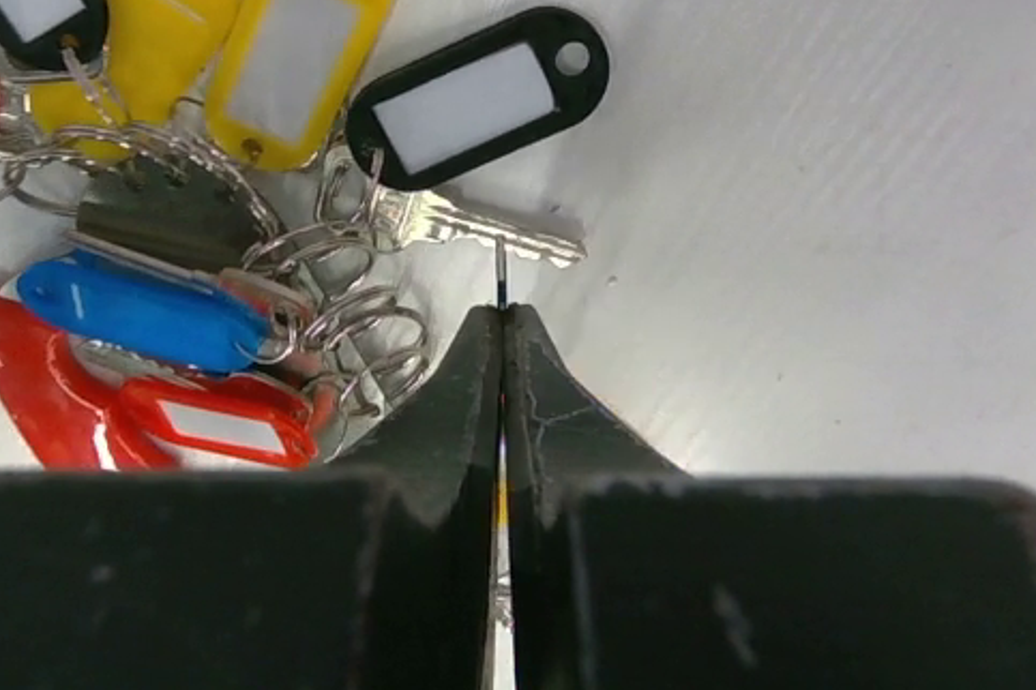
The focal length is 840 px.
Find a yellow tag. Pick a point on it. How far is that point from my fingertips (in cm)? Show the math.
Where the fingertips would meet: at (504, 320), depth ≈ 14.9 cm
Yellow tag: at (307, 28), depth ≈ 14.5 cm
Ahead = object depth - fingertip depth = 14.5 - 14.9 = -0.4 cm
Right of the fingertips ≈ -3.4 cm
Down from the fingertips ≈ -5.1 cm
Straight-line distance = √(ahead² + right² + down²) = √((-0.4)² + (-3.4)² + (-5.1)²) = 6.1 cm
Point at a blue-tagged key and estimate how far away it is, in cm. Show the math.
Pixel: (183, 324)
Opposite edges: (21, 277), (260, 346)
Span in pixels = √((260 - 21)² + (346 - 277)²) = 249 px
Physical span ≈ 4.8 cm
Distance = focal length · physical span / span in pixels = 840 · 4.8 / 249 = 16.2 cm
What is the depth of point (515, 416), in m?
0.094
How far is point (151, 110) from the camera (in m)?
0.151
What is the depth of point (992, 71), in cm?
14.8
